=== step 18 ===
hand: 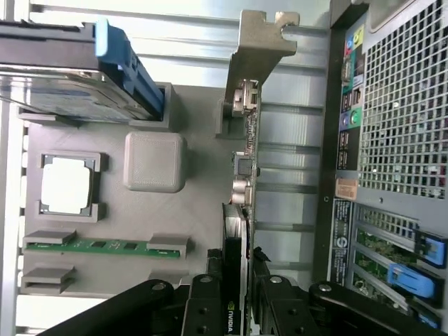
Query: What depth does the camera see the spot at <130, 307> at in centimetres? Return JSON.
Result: {"answer_cm": 8.6}
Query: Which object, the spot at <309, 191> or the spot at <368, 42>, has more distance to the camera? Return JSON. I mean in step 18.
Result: {"answer": "spot at <309, 191>"}
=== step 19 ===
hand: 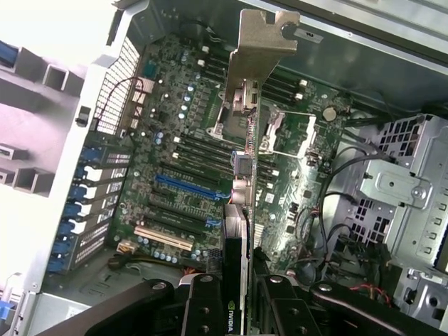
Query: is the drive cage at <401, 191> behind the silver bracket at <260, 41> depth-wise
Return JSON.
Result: {"answer": true}
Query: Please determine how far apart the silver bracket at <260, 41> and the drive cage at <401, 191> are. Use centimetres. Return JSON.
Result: {"answer_cm": 31.5}
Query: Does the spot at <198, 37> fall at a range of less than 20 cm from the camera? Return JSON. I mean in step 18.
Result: {"answer": false}
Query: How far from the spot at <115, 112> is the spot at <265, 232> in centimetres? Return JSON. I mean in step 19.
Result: {"answer_cm": 26.6}
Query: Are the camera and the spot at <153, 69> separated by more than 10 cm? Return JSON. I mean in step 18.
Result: {"answer": true}
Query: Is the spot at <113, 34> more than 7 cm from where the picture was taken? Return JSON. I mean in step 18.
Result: {"answer": true}
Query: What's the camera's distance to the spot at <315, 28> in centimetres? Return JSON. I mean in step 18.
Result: {"answer_cm": 27.9}
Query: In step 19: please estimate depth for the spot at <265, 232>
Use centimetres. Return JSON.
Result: {"answer_cm": 41.6}
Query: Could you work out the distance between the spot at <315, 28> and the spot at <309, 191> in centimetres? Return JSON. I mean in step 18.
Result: {"answer_cm": 16.4}
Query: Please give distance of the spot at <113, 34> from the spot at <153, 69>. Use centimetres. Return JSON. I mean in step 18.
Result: {"answer_cm": 16.8}
